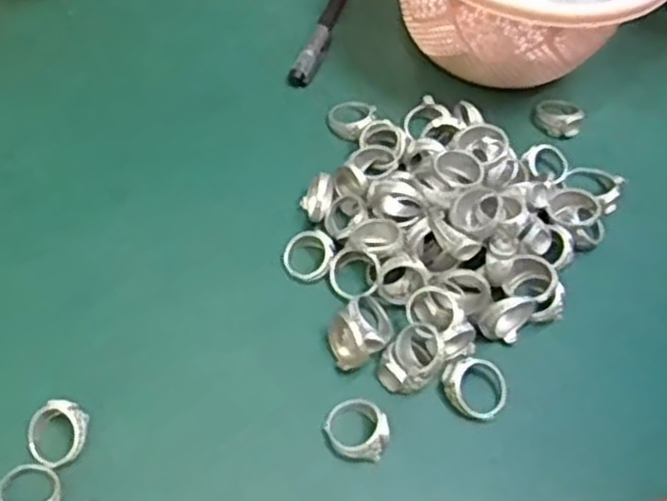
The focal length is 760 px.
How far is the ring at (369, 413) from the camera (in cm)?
31.5
